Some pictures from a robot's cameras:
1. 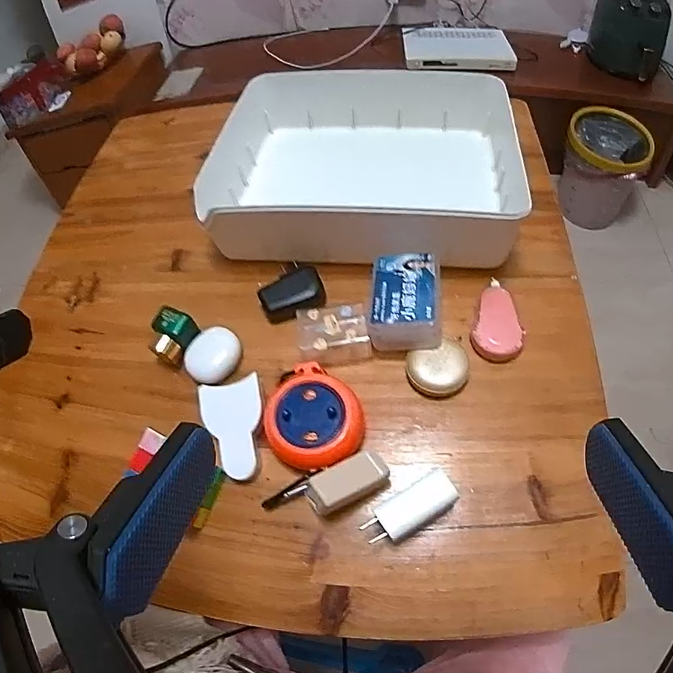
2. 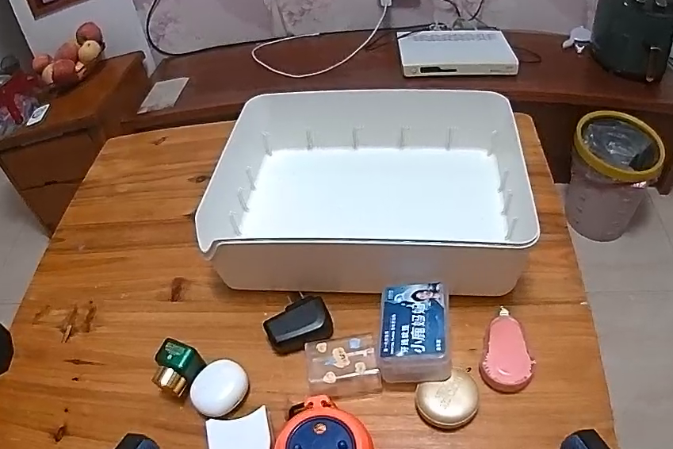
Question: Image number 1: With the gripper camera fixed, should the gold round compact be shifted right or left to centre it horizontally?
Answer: left

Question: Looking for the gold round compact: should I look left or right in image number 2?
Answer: right

